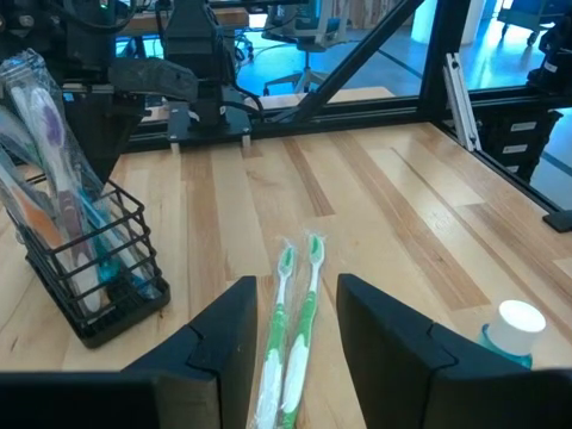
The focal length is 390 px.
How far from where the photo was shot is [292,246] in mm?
375

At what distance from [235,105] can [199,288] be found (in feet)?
1.073

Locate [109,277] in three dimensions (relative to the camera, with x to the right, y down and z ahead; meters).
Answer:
(-0.135, 0.048, 0.286)

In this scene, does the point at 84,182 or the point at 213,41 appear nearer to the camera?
the point at 84,182

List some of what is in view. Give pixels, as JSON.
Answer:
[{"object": "wire holder", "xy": [97, 265]}]

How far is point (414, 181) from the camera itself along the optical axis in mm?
497

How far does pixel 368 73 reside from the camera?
3490 millimetres

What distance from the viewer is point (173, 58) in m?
0.496

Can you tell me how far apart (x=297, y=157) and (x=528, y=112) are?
1.362ft

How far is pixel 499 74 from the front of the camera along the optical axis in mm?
3100

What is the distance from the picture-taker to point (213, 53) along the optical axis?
0.503 metres

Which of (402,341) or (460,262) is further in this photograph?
(460,262)

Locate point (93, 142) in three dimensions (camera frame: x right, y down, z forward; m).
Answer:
(-0.136, -0.051, 0.265)

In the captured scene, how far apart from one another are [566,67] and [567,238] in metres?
0.400

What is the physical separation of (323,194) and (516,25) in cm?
451.4

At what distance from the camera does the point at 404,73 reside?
136.12 inches

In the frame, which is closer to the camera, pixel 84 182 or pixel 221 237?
pixel 84 182

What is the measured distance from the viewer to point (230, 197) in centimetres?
47.2
